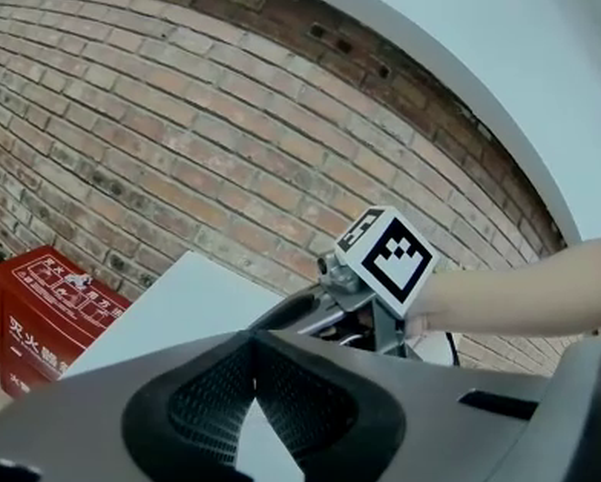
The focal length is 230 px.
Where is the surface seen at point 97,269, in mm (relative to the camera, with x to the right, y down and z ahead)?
(-519, 88, 461)

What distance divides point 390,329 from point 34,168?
2.802ft

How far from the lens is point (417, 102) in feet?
1.754

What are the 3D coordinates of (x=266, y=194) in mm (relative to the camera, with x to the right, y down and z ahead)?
(-75, -105, 508)

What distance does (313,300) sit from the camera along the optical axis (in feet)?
0.752

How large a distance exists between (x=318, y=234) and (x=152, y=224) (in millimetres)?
393

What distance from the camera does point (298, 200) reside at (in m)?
0.526

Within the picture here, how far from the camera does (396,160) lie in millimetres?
554

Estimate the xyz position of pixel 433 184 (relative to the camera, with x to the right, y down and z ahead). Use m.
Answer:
(0.356, -0.140, 0.589)

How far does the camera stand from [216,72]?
426 millimetres

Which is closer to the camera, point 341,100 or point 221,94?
point 221,94

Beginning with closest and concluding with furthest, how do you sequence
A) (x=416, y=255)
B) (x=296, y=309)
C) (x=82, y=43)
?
1. (x=416, y=255)
2. (x=296, y=309)
3. (x=82, y=43)

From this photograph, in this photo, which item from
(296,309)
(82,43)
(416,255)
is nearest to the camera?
(416,255)

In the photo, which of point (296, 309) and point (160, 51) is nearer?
point (296, 309)

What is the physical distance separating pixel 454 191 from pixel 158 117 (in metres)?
0.788

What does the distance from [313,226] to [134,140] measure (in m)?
0.473

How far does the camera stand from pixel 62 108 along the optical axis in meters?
0.347

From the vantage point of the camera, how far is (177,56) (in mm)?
395

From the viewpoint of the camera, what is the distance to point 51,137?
356 millimetres

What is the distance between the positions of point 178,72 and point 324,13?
399 mm

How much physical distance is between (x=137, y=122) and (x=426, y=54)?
0.700 meters

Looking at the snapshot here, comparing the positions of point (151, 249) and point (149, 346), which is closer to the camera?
point (149, 346)

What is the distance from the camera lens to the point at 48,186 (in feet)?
1.256
